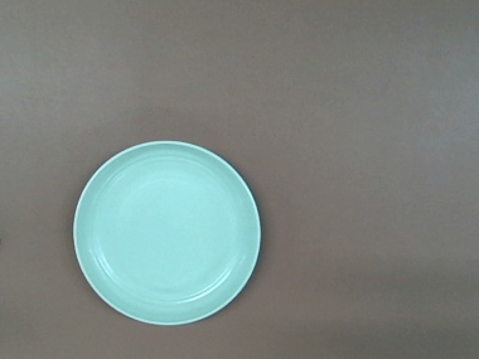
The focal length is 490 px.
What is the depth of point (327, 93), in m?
0.51
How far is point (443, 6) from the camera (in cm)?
49.3
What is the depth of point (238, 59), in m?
0.51
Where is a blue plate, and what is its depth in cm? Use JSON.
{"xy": [165, 217], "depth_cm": 53.6}
